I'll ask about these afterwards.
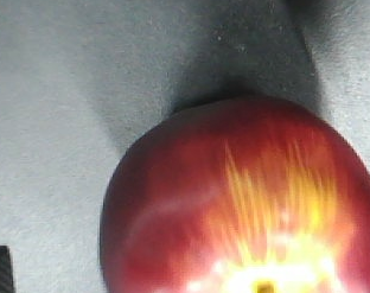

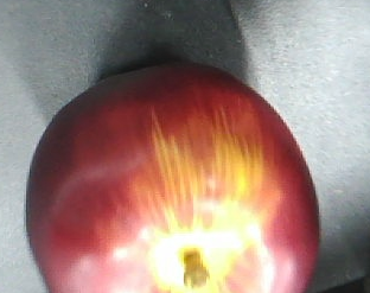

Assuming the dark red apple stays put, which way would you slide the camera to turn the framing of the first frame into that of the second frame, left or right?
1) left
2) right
2)
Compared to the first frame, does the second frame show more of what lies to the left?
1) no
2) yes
1)
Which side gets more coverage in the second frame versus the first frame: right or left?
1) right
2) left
1)
